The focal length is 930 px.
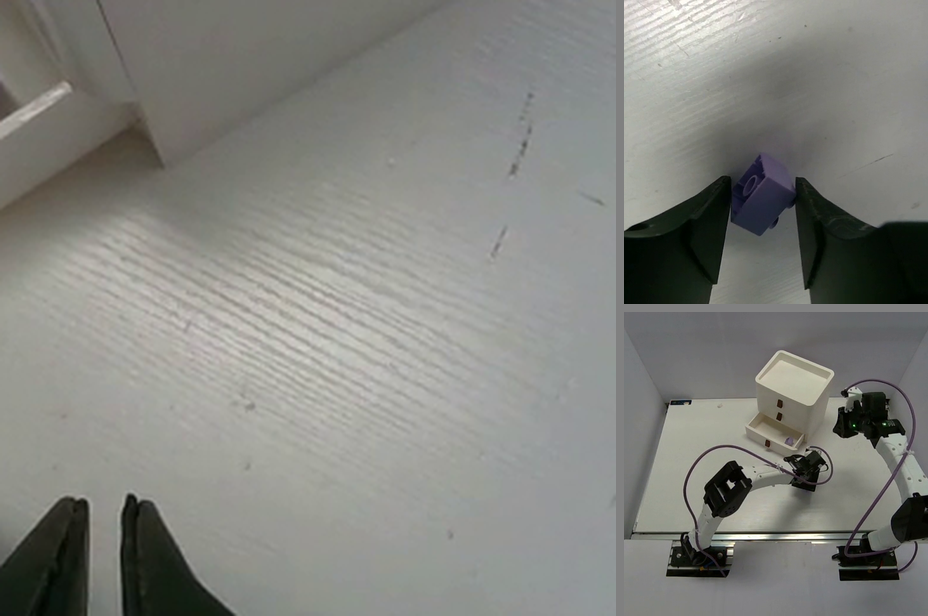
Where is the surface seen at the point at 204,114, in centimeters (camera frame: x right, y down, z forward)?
(-3.9, -7.1, 34.8)

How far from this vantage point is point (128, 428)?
1.193ft

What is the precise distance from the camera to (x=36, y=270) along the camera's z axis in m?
0.37

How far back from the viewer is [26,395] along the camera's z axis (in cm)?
36.4

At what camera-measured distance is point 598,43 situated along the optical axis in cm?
39.3

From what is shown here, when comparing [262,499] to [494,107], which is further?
[494,107]

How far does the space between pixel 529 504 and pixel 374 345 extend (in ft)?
0.28

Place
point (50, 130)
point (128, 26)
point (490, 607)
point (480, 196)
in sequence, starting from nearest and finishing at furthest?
point (128, 26), point (50, 130), point (490, 607), point (480, 196)

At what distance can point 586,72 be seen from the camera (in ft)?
1.28

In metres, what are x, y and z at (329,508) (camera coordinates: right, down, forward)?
(0.008, 0.078, 0.362)

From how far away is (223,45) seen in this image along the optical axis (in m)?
0.31

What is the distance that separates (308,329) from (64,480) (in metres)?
0.12

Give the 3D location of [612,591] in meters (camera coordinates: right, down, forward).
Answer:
(0.114, 0.107, 0.362)

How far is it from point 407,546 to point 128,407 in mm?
122

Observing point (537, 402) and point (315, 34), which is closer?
point (315, 34)

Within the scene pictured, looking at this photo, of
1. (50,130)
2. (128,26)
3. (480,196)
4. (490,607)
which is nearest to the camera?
(128,26)

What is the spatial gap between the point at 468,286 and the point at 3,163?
0.18 meters

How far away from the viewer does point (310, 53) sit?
14.11 inches

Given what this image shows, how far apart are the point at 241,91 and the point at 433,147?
3.23 inches

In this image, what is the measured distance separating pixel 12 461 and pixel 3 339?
0.166 ft

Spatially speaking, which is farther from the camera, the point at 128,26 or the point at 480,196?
the point at 480,196

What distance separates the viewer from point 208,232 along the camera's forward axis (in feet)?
1.24

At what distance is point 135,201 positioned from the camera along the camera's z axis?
377mm
